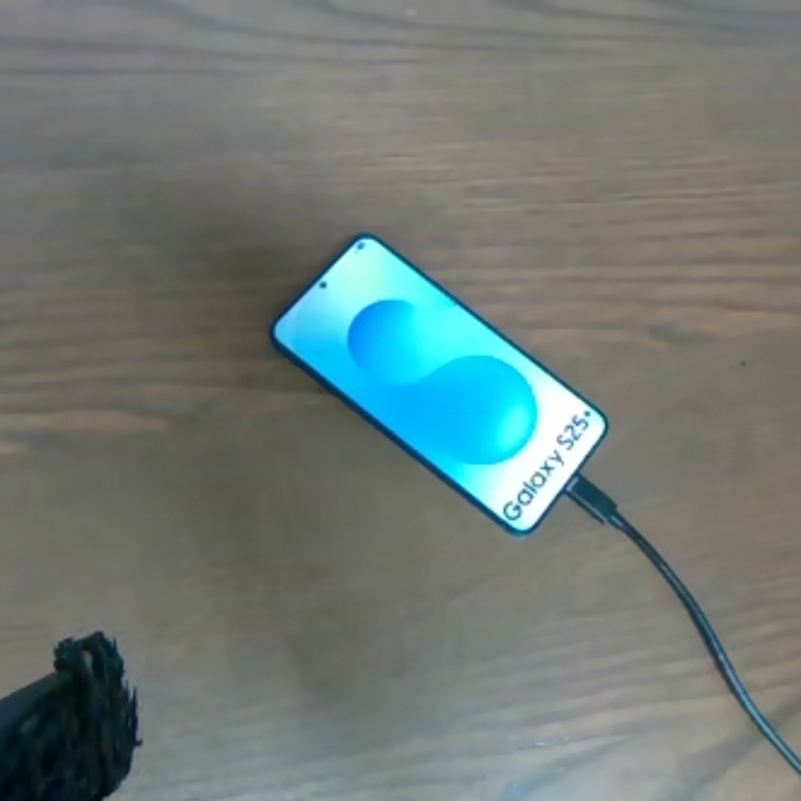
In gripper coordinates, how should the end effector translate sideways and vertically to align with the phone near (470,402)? Left: 0.014 m / down: 0.078 m
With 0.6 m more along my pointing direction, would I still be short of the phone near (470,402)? No
